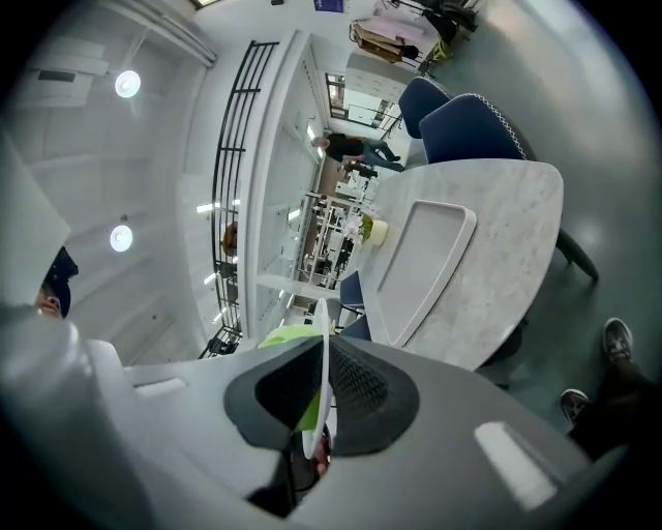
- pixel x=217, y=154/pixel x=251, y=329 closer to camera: pixel x=217, y=154
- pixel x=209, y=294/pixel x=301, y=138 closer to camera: pixel x=301, y=138
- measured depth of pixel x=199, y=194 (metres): 3.2
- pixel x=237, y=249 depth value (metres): 3.2
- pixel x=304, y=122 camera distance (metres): 3.5
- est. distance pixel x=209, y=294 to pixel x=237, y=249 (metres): 3.5
